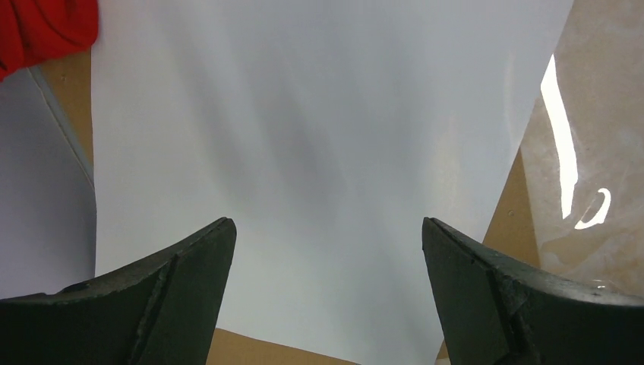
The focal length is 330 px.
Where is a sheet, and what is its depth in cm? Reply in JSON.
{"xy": [318, 119], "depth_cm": 22.5}
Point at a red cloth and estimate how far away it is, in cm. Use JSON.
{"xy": [48, 26], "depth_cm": 19.9}
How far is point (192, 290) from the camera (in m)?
0.10
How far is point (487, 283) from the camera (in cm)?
8.9
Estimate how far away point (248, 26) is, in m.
0.21
